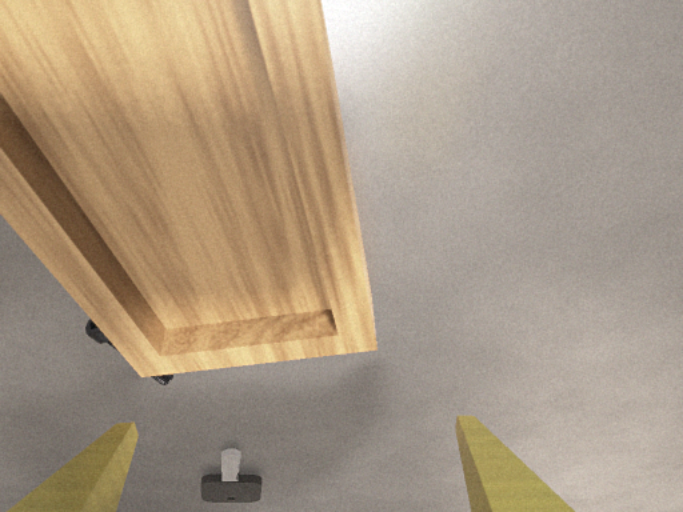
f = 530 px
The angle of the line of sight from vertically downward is 48°.
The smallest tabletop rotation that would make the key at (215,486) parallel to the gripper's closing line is 81°.
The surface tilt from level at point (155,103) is 0°.
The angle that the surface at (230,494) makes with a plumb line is 90°.
